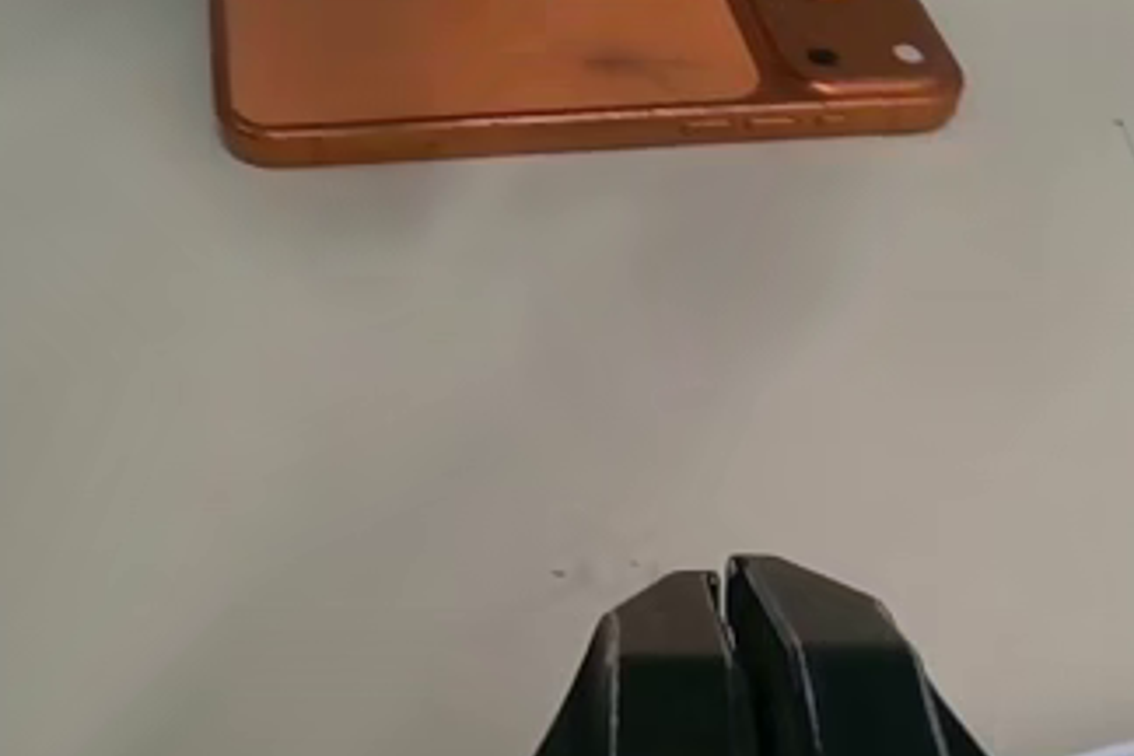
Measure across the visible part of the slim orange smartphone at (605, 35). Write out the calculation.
True size ≈ 15.6 cm
Opposite edges: (216, 50), (933, 24)
Size in pixels = √((933 − 216)² + (50 − 24)²) = 717 px
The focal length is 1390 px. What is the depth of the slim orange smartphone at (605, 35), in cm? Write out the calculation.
Distance from the camera = focal length × true size / size in pixels = 1390 × 15.6 / 717 = 30.2 cm
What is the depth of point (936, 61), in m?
0.303
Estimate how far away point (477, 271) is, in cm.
26.5
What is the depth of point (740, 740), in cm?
7.2
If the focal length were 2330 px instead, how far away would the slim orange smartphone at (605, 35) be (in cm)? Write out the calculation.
Distance from the camera = focal length × true size / size in pixels = 2330 × 15.6 / 717 = 50.7 cm
